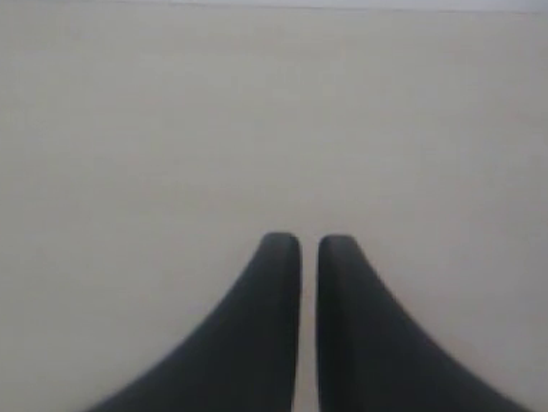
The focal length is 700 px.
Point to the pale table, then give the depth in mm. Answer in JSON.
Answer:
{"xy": [81, 170], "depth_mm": 460}

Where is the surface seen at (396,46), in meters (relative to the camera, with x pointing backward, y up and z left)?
(-0.585, 0.135, -0.104)

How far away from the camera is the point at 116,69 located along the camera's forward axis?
1.847 feet

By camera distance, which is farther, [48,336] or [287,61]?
[287,61]

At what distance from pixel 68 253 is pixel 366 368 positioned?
1.132ft

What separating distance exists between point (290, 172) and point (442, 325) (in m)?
0.146

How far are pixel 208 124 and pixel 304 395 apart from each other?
0.230 metres

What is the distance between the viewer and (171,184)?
0.444m

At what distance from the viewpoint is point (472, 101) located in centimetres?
51.0

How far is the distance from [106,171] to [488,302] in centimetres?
24.6

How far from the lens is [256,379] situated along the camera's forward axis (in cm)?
7.4

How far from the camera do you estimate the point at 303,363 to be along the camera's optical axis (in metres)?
0.119

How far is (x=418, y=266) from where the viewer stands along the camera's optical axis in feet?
1.247

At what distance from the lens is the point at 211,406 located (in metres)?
0.068

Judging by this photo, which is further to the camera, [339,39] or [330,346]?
[339,39]

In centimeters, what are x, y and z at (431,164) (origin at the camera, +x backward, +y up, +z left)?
(-45.0, 2.6, -10.1)

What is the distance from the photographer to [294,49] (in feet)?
1.918

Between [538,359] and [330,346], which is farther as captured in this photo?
[538,359]
